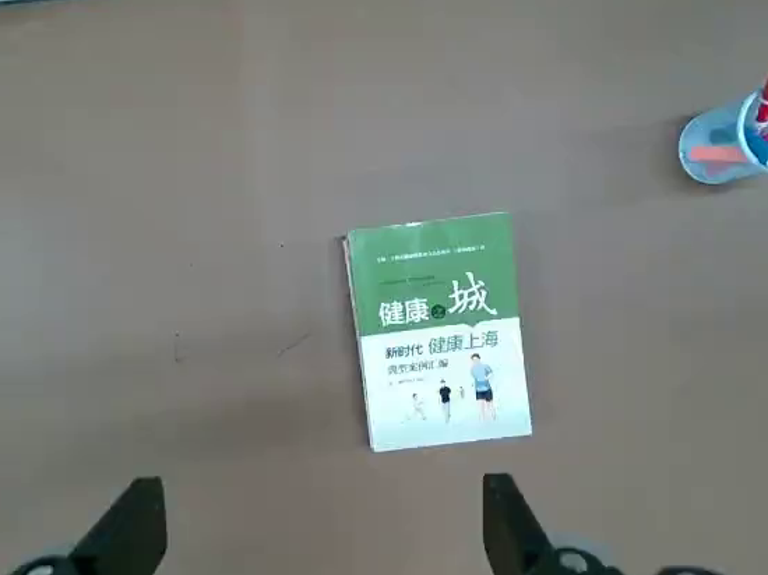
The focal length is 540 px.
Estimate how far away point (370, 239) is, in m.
0.572
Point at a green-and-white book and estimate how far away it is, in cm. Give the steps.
Pixel: (437, 330)
Endpoints: (425, 220), (452, 445)
Size in the image = sqrt((452 - 425)^2 + (445 - 220)^2) = 227 px
Physical size: about 24.3 cm
Distance = focal length * physical size / size in the image = 540 * 24.3 / 227 = 57.8 cm
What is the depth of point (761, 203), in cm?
62.7
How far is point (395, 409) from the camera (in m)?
0.582
